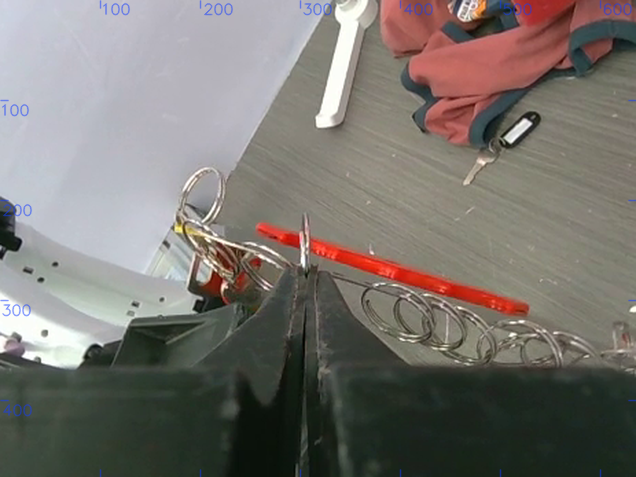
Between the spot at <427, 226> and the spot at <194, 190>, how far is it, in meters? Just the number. 0.444
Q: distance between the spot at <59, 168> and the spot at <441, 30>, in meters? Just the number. 0.550
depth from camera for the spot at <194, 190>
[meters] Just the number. 0.896
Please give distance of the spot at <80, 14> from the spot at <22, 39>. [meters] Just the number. 0.078
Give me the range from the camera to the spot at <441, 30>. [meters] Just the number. 0.604
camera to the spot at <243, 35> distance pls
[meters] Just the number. 0.829
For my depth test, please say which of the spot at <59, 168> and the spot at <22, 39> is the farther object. spot at <59, 168>
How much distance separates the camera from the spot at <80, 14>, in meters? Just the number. 0.683
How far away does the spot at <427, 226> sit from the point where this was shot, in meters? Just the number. 0.604
